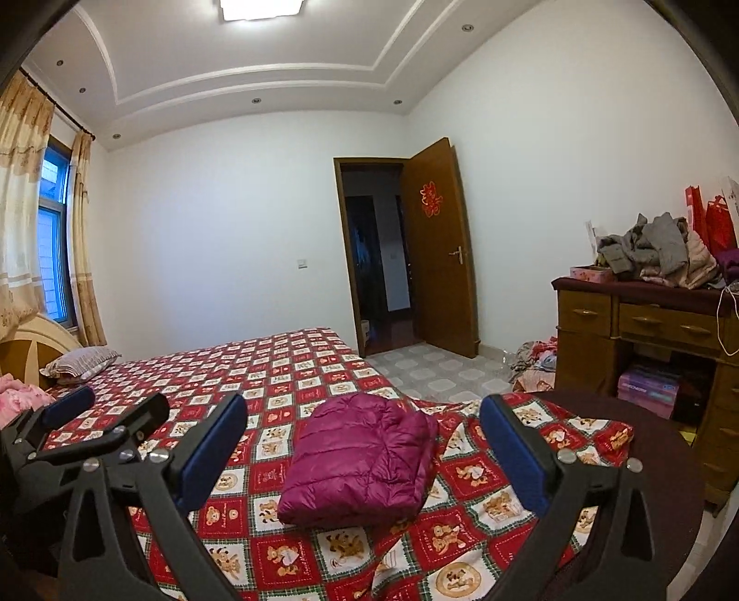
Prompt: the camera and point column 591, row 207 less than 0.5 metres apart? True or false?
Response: False.

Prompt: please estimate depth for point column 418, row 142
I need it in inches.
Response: 96.5 inches.

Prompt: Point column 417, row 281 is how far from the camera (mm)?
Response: 2903 millimetres.

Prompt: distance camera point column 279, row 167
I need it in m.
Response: 2.241 metres.

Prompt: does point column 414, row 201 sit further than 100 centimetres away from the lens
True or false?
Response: True.

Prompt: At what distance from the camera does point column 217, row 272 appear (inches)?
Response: 84.7 inches.

